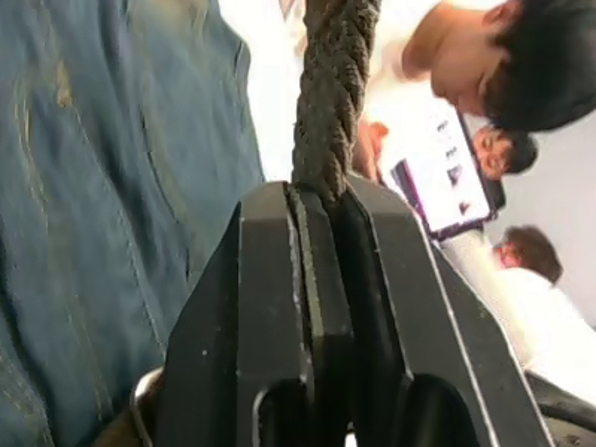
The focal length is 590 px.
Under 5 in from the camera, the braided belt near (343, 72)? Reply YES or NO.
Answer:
YES
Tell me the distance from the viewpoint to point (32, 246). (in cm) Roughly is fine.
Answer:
18 cm
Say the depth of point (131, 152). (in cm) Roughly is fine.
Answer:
28 cm
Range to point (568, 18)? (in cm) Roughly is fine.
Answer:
82 cm
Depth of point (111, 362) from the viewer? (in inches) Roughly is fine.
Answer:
8 in
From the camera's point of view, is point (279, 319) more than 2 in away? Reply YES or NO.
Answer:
YES
